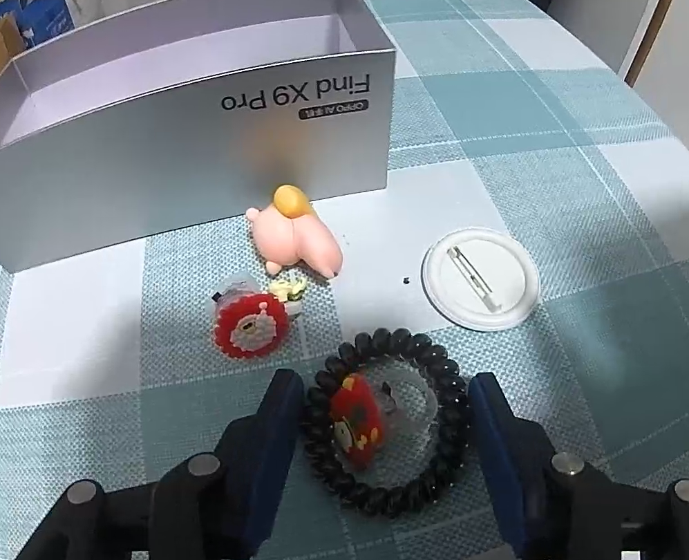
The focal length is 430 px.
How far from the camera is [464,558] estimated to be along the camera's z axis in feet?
0.315

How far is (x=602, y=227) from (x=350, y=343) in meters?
0.117

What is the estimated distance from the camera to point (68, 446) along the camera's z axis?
0.377 feet

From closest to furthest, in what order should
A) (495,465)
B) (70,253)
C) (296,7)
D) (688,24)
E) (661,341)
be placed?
(495,465), (661,341), (70,253), (296,7), (688,24)

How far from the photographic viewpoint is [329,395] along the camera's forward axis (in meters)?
0.114

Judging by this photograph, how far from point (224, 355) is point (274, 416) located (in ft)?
0.153

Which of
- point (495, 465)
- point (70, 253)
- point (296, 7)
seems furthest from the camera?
point (296, 7)

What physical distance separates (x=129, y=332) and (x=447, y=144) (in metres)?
0.152

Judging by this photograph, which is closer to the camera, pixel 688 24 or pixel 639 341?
pixel 639 341

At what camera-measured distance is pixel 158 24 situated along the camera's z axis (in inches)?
6.55

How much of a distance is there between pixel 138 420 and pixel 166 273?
0.182 feet

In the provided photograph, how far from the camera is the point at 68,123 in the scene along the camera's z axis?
0.107 meters

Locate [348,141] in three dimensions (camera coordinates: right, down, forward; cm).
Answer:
(0.1, -4.8, 14.3)

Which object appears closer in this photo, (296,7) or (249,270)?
(249,270)

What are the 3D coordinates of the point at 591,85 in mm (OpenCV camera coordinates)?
(149, -121, 209)

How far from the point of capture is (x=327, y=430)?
110mm

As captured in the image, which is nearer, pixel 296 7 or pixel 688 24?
pixel 296 7

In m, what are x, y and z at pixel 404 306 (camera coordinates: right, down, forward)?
(0.020, 0.009, 0.139)

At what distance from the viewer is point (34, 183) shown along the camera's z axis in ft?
0.395

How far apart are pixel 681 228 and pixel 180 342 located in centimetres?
21.6

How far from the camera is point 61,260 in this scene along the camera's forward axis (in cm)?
15.5

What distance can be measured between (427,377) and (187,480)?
0.075 metres

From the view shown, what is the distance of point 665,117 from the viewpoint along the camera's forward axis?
1.340 feet
